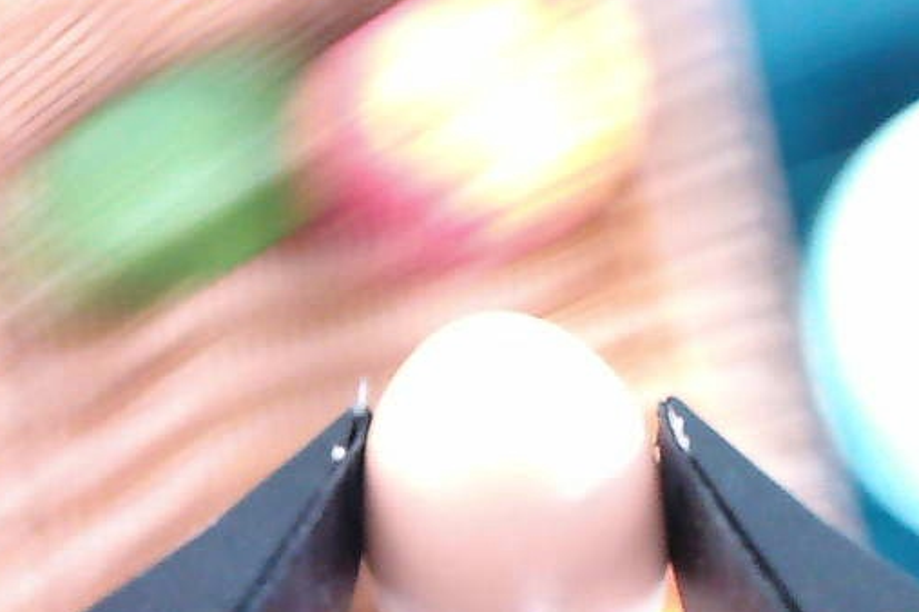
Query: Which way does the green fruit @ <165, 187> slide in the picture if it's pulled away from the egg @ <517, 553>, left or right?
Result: left
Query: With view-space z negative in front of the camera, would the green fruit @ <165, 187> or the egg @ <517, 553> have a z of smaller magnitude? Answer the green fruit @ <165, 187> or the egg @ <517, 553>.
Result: the egg
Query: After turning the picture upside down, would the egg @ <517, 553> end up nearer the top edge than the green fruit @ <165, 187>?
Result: yes
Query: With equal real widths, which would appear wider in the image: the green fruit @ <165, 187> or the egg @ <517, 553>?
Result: the egg
